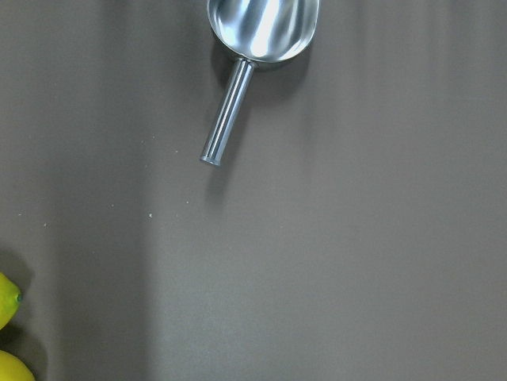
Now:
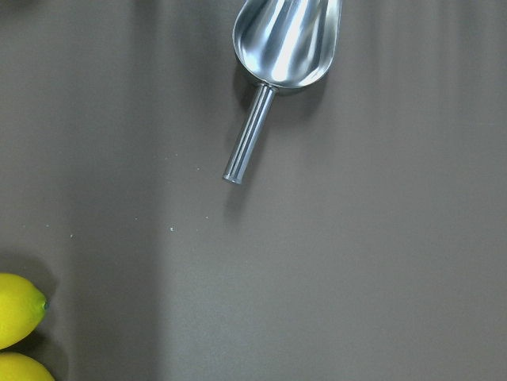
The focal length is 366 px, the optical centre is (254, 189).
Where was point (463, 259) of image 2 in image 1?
[454, 240]
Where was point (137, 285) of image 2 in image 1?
[116, 274]
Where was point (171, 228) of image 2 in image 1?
[150, 215]
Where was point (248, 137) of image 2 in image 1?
[226, 115]
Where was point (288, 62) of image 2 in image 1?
[268, 36]
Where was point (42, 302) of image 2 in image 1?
[15, 294]
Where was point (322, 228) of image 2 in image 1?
[308, 210]
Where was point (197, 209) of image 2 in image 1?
[177, 193]
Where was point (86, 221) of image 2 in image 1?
[60, 209]
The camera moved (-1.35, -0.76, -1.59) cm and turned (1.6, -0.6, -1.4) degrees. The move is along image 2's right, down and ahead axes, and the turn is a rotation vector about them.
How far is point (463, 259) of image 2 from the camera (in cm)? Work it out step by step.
Match in image 1: (454, 240)
Lens distortion: small
Corrected for the turn = (454, 240) rotated by (-1.6, 0.6, 1.4) degrees = (458, 256)
Disparity in x = 458 - 463 = -5 px, too small to triangulate
Estimated depth ≈ 39.8 cm
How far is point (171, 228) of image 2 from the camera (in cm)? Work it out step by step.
Match in image 1: (150, 215)
Lens distortion: small
Corrected for the turn = (150, 215) rotated by (-1.6, 0.6, 1.4) degrees = (153, 223)
Disparity in x = 153 - 171 = -18 px
Pixels from centre = 153 - 254 = -101 px
Depth = (focal length * move right - pixels from centre * move ahead) / disparity = (366 * (-1.35) - (-101) * (-1.59)) / (-18) = (-494.1 - 160.59) / (-18) = -654.69 / (-18) = 36.4 cm
